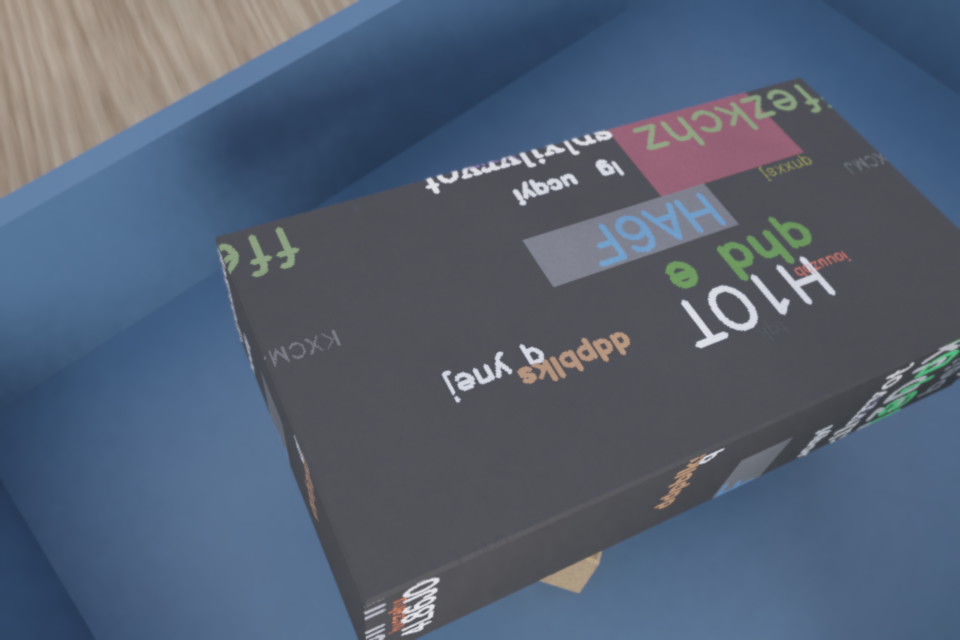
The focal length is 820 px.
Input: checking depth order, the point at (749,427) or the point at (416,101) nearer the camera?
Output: point at (749,427)
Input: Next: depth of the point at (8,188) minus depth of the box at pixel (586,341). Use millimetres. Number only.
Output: 142
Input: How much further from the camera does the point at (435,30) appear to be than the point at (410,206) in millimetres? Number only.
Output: 91
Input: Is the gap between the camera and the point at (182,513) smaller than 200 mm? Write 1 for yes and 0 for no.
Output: 0
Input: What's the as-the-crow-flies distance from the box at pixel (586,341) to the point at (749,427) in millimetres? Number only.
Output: 39
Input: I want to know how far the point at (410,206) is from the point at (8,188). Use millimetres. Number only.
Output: 211
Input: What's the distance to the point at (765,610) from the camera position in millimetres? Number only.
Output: 251
